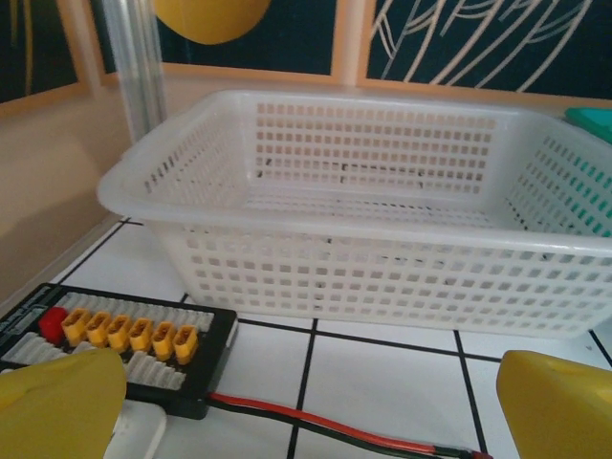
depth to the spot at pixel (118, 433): 17.6 centimetres
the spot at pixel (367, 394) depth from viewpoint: 22.2 centimetres
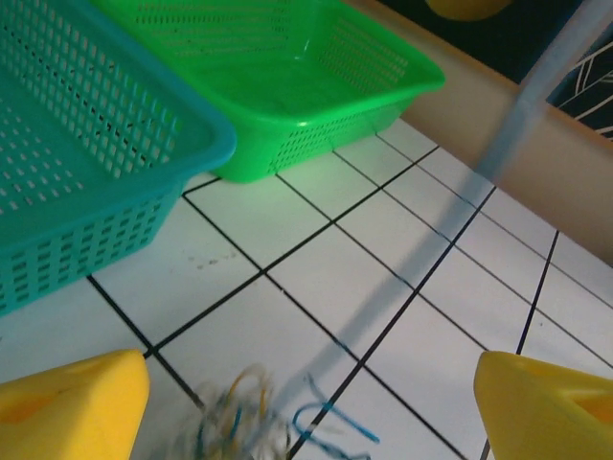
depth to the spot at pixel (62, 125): 30.6 centimetres
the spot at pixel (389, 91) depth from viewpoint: 37.3 centimetres
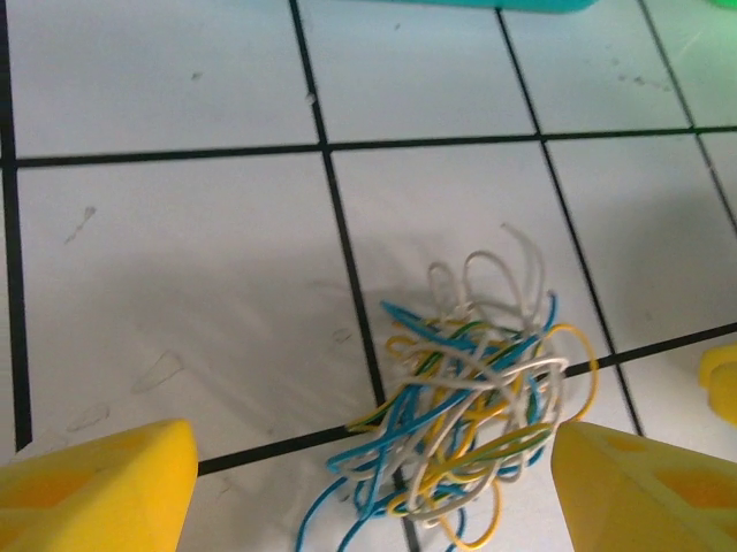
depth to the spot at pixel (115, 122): 15.0 centimetres
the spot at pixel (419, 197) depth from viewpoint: 17.5 centimetres
